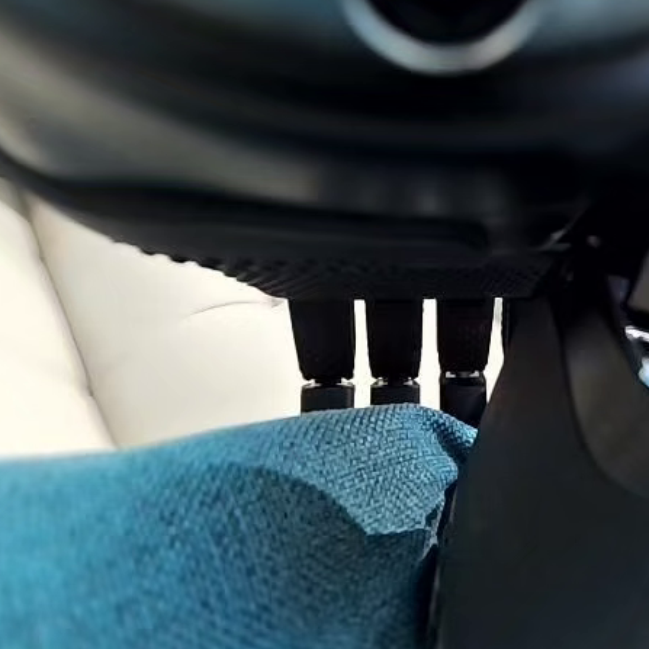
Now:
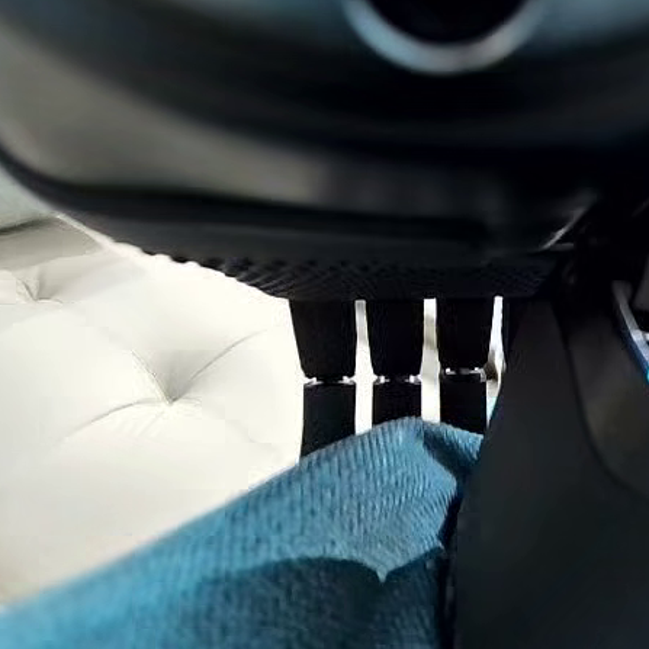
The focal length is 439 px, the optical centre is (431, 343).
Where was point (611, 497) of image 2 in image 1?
on the gripper
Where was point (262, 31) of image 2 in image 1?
on the gripper
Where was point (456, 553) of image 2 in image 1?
on the gripper
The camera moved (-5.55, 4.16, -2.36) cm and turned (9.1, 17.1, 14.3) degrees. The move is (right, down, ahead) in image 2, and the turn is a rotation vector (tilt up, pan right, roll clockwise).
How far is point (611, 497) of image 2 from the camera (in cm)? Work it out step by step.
Match in image 1: it moves with the camera, so can't triangulate
Estimated depth ≈ 6.0 cm
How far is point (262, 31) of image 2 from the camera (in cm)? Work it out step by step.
Match in image 1: it moves with the camera, so can't triangulate
Estimated depth ≈ 4.1 cm
